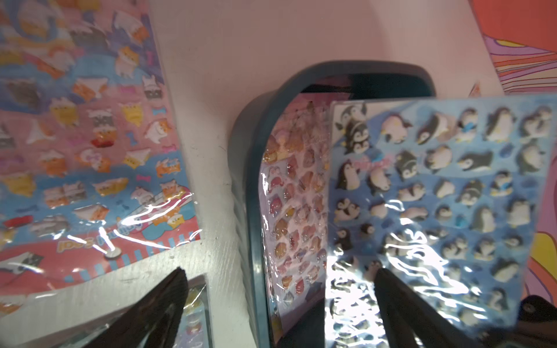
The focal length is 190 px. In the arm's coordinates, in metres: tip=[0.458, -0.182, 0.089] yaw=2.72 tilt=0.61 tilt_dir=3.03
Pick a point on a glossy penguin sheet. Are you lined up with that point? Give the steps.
Glossy penguin sheet: at (439, 167)
Spot straight below the gripper: (229, 217)
Offset right in the picture: about 0.062 m
Offset up in the picture: about 0.053 m
Picture right, in the arm's axes = (cos(yaw), sin(yaw)) = (cos(2.72), sin(2.72)) = (-0.912, 0.409)
Picture up, in the arm's axes = (-sin(yaw), cos(yaw)) = (-0.409, -0.912)
Move = offset right * picture right + offset up * picture up = 0.062 * (-0.912, 0.409) + 0.053 * (-0.409, -0.912) = (-0.078, -0.023) m
Goal = tip + move = (0.458, -0.182) + (-0.078, -0.023) = (0.380, -0.205) m
Length of the move = sqrt((-0.078)^2 + (-0.023)^2) = 0.081 m
Lined up (within 0.02 m)? 0.081 >= 0.02, so no
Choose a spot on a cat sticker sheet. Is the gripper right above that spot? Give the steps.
Cat sticker sheet: at (97, 206)
Spot straight below the gripper: (229, 217)
Offset right in the picture: about -0.072 m
Offset up in the picture: about 0.028 m
Picture right, in the arm's axes = (cos(yaw), sin(yaw)) = (cos(2.72), sin(2.72)) = (-0.912, 0.409)
Picture up, in the arm's axes = (-sin(yaw), cos(yaw)) = (-0.409, -0.912)
Move = offset right * picture right + offset up * picture up = -0.072 * (-0.912, 0.409) + 0.028 * (-0.409, -0.912) = (0.054, -0.055) m
Goal = tip + move = (0.458, -0.182) + (0.054, -0.055) = (0.512, -0.237) m
Length of the move = sqrt(0.054^2 + (-0.055)^2) = 0.077 m
Lined up (within 0.02 m)? 0.077 >= 0.02, so no
